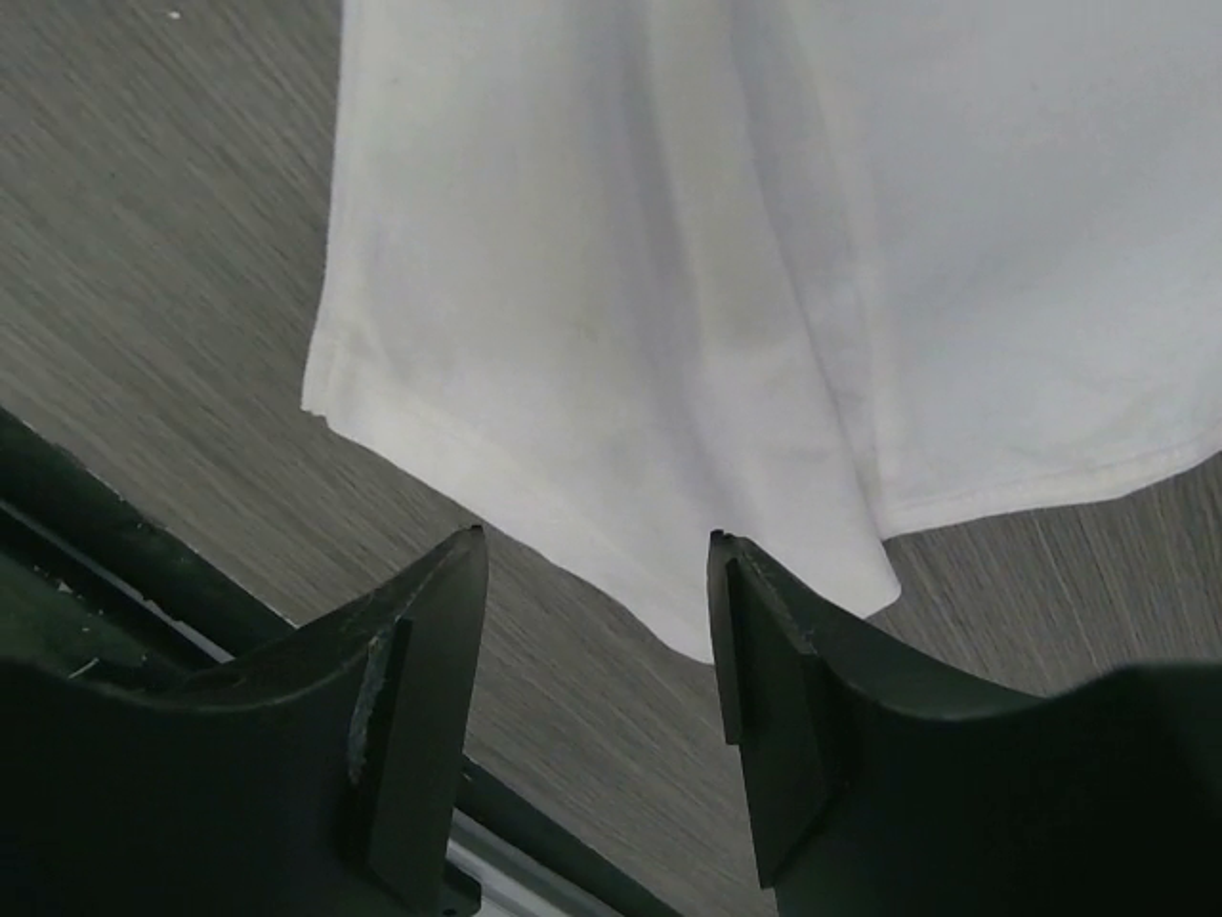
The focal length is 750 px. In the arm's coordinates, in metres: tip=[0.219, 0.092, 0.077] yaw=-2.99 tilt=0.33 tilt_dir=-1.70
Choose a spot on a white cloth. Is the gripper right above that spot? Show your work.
White cloth: at (816, 277)
Where the gripper would land: (582, 399)
Offset right in the image ≈ 0.060 m
Offset up in the image ≈ 0.032 m
Image right, in the arm's axes = (cos(yaw), sin(yaw)) = (cos(-2.99), sin(-2.99)) = (-0.989, -0.151)
Image up, in the arm's axes = (-sin(yaw), cos(yaw)) = (0.151, -0.989)
Move = offset right * image right + offset up * image up = 0.060 * (-0.989, -0.151) + 0.032 * (0.151, -0.989) = (-0.055, -0.041) m
Goal = tip + move = (0.219, 0.092) + (-0.055, -0.041) = (0.164, 0.051) m
Distance to move = sqrt((-0.055)^2 + (-0.041)^2) = 0.069 m
Lined up (within 0.02 m)? 0.069 >= 0.02, so no
